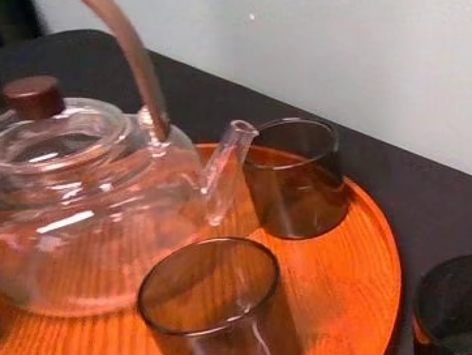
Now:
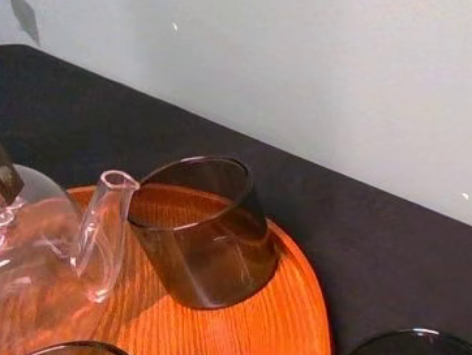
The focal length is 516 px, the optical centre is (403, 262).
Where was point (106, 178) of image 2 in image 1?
[235, 124]
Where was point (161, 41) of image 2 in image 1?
[236, 28]
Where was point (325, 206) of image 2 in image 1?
[381, 170]
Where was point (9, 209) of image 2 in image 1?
[163, 145]
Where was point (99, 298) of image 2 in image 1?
[215, 223]
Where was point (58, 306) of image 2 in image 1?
[190, 223]
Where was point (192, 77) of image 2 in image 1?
[261, 61]
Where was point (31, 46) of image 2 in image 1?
[104, 31]
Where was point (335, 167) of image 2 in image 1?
[387, 140]
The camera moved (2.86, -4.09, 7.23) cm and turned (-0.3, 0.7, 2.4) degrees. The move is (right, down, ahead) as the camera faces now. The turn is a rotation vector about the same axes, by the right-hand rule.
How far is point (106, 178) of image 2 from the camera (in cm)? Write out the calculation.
In image 1: (235, 124)
Lens distortion: small
With the camera's turn undone = (235, 124) rotated by (0.3, -0.7, -2.4) degrees = (222, 128)
Parallax in x = 222 - 106 = 116 px
Pixels from centre = 222 - 403 = -181 px
Depth = (focal length * move right - pixels from centre * move ahead) / parallax = (516 * 2.86 - (-181) * 7.23) / 116 = (1475.76 - (-1308.63)) / 116 = 2784.39 / 116 = 24.0 cm
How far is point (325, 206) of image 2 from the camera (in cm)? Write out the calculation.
In image 1: (381, 170)
Lens distortion: small
With the camera's turn undone = (381, 170) rotated by (0.3, -0.7, -2.4) degrees = (371, 168)
Parallax in x = 371 - 325 = 46 px
Pixels from centre = 371 - 403 = -32 px
Depth = (focal length * move right - pixels from centre * move ahead) / parallax = (516 * 2.86 - (-32) * 7.23) / 46 = (1475.76 - (-231.36)) / 46 = 1707.12 / 46 = 37.1 cm
